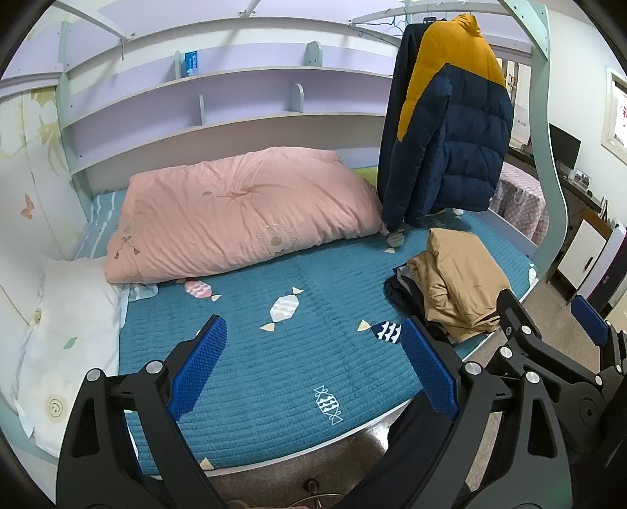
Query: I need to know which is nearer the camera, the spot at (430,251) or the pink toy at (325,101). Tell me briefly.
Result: I can't spot any pink toy.
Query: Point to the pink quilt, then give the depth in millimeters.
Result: (243,212), 708 millimetres
